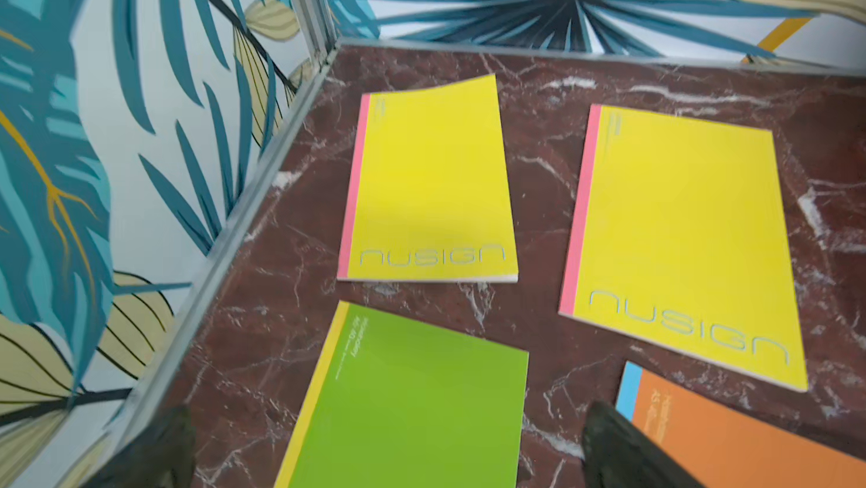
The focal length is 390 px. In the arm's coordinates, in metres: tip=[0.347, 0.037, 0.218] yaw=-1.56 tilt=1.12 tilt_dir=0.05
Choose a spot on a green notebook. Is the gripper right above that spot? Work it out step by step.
Green notebook: at (403, 441)
Going straight down, the gripper lands at: (415, 475)
Error right in the image ≈ -0.007 m
Error up in the image ≈ 0.019 m
Image right, in the arm's axes = (cos(yaw), sin(yaw)) = (cos(-1.56), sin(-1.56)) = (0.011, -1.000)
Image up, in the arm's axes = (-sin(yaw), cos(yaw)) = (1.000, 0.011)
Move = error right × image right + error up × image up = -0.007 × (0.011, -1.000) + 0.019 × (1.000, 0.011) = (0.019, 0.007) m
New position = tip + move = (0.347, 0.037) + (0.019, 0.007) = (0.366, 0.044) m
Distance to move = √(0.019² + 0.007²) = 0.02025 m
Lined up (within 0.02 m)? 0.02025 ≥ 0.02, so no
